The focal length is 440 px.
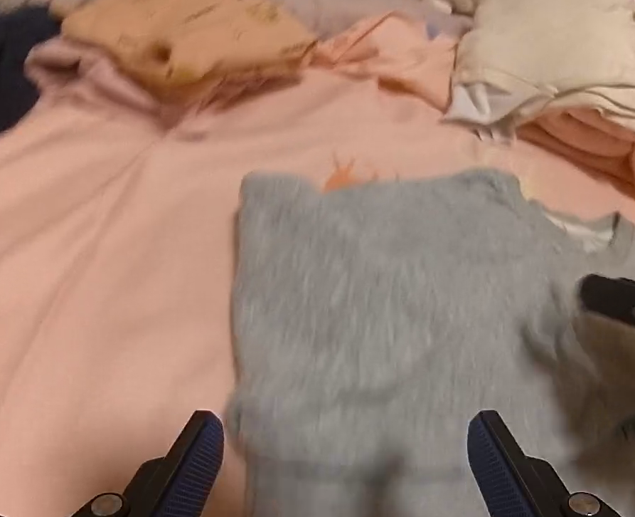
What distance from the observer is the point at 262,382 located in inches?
7.19

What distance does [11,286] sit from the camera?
0.193 m

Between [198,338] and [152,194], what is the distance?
0.104m

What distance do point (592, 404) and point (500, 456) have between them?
17.3 centimetres

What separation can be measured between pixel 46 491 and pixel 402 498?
0.491 feet

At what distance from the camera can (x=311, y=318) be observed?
0.214 metres

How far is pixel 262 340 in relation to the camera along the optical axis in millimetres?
198

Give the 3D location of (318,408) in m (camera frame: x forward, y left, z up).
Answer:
(0.182, 0.000, -0.064)

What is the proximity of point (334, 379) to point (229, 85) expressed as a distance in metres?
0.261

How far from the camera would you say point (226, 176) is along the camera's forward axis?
28.3 centimetres

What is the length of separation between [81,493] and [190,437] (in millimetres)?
93

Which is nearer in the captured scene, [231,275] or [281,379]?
[281,379]

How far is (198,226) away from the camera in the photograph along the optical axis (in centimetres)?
25.0

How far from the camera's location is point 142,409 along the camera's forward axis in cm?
17.1

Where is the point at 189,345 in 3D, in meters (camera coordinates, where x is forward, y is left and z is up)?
(0.198, 0.061, -0.040)

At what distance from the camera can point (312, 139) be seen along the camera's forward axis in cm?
33.6

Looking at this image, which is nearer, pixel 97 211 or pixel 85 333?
pixel 85 333

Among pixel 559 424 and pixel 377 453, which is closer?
pixel 377 453

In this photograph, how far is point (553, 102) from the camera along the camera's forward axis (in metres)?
0.382

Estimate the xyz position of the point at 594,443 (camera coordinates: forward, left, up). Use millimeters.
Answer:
(191, -153, -99)

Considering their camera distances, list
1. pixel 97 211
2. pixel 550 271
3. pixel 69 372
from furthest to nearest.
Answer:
pixel 550 271
pixel 97 211
pixel 69 372

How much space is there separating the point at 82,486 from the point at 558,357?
0.258 metres

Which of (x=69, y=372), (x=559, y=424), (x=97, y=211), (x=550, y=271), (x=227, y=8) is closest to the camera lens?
(x=69, y=372)
